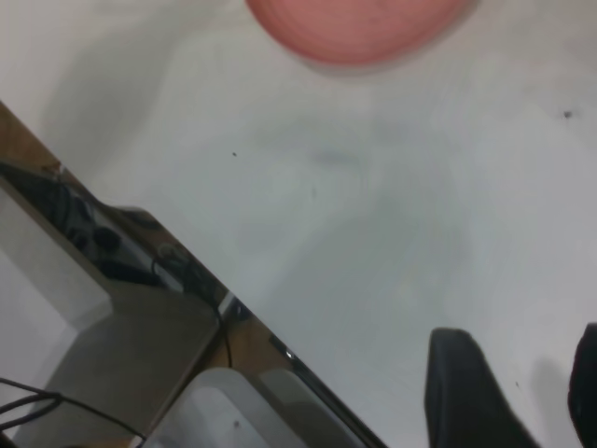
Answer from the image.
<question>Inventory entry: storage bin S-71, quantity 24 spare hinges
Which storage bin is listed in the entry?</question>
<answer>Storage bin S-71</answer>
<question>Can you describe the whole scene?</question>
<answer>A mostly bare, whitish surface with a few dark specks fills much of the view, and its edge runs diagonally across the lower left. Beyond that edge are grey and white objects, some black cables and patches of brown. Two dark gripper fingers reach in from the lower right.</answer>
<question>Compared with the pink plate located at (x=359, y=29), is point (x=140, y=156) closer to the camera?</question>
<answer>No</answer>
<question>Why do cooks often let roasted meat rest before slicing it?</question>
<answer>Resting helps the meat keep more of its juices when it is cut.</answer>
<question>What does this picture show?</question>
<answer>It shows a pale, speckled surface seen from above, with dark gripper fingers at the lower right and part of a reddish-pink round object at the top.</answer>
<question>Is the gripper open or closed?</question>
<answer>The gripper looks open, with a gap between its two dark fingers.</answer>
<question>How far apart are the pink plate located at (x=359, y=29) and point (x=497, y=362) in real space, point to point (cm)? Tell me briefly.</question>
<answer>That's roughly 26.8 cm.</answer>
